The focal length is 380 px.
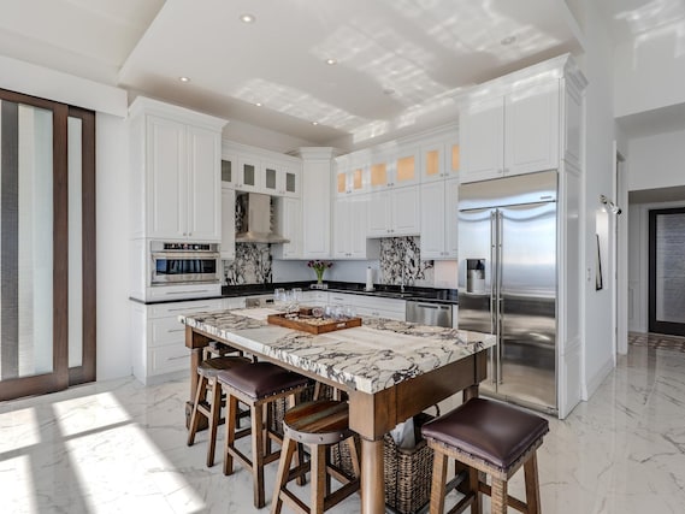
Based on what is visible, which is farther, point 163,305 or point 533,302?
point 163,305

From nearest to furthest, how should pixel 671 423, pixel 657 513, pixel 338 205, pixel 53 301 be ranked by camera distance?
pixel 657 513
pixel 671 423
pixel 53 301
pixel 338 205

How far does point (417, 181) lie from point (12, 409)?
4.47m

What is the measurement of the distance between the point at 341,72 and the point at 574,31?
2021mm

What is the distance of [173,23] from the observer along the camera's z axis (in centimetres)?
302

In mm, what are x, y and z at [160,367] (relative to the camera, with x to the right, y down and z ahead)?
(-1843, 1126, 3980)

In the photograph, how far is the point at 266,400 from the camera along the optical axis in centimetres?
204

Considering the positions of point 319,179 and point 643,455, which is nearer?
point 643,455

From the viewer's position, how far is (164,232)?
404cm

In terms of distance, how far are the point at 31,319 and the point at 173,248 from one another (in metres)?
1.38

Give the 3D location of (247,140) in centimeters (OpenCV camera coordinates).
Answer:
(-130, -161, 535)

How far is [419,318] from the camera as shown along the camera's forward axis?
13.8 ft

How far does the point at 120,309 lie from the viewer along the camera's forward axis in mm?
4221

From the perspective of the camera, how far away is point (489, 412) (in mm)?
1609

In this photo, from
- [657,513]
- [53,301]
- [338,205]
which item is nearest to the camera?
[657,513]

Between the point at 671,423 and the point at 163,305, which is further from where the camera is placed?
the point at 163,305

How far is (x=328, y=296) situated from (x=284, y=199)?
4.91ft

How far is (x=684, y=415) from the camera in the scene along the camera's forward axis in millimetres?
3069

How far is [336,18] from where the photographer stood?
291 cm

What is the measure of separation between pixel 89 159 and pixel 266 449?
3394 millimetres

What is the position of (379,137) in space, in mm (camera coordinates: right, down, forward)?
(530, -1673, 5374)

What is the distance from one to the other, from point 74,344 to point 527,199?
178 inches

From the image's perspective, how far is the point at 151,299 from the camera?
398cm
